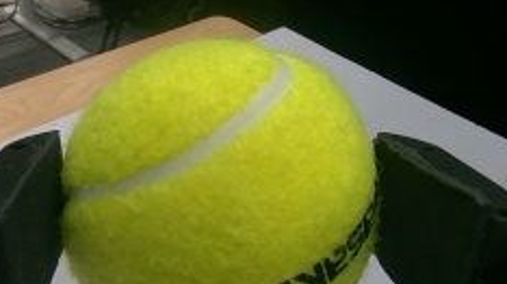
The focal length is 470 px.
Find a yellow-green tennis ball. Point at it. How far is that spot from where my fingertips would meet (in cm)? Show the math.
Where the fingertips would meet: pixel (206, 185), depth ≈ 10.8 cm
Yellow-green tennis ball: pixel (219, 217), depth ≈ 6.7 cm
Ahead = object depth - fingertip depth = 6.7 - 10.8 = -4.1 cm
Right of the fingertips ≈ 0.0 cm
Down from the fingertips ≈ 0.6 cm
Distance = √(ahead² + right² + down²) = √((-4.1)² + 0.0² + 0.6²) = 4.1 cm
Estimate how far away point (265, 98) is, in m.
0.071
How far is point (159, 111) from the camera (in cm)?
7.2
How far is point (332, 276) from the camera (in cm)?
7.4
